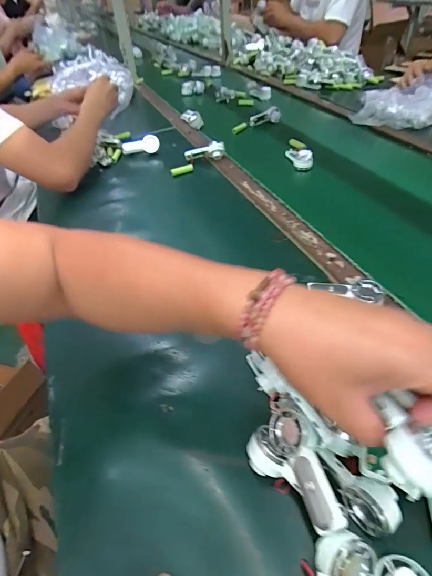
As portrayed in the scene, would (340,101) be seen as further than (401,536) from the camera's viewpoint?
Yes

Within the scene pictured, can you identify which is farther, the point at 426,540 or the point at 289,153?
the point at 289,153

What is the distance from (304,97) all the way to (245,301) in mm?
1123

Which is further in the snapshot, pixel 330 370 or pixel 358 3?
pixel 358 3

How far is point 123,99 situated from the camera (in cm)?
113.1

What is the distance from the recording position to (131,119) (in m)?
1.19

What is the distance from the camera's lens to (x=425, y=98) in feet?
2.71

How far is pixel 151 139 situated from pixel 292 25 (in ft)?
3.41

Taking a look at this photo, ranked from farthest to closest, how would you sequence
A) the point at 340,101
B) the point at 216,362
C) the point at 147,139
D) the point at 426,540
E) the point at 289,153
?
the point at 340,101, the point at 147,139, the point at 289,153, the point at 216,362, the point at 426,540

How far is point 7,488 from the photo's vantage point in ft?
1.38

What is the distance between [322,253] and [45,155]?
57.1 centimetres

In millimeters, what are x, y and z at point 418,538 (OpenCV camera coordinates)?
(159, 196, 265)

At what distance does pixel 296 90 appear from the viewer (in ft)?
3.69

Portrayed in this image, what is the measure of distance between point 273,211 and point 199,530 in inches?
19.86

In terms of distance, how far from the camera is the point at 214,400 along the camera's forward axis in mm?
373

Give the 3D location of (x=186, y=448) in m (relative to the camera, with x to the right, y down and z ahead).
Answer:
(-0.029, 0.162, 0.340)

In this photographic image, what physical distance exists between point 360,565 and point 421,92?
3.431 feet

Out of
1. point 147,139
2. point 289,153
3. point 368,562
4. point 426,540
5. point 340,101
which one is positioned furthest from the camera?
point 340,101

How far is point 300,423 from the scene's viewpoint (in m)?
0.29

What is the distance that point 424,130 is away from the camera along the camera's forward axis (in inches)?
32.70

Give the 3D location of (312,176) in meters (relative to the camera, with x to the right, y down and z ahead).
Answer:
(0.214, -0.247, 0.751)

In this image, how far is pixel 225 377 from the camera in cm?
38.8

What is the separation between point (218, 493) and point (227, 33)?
7.311ft
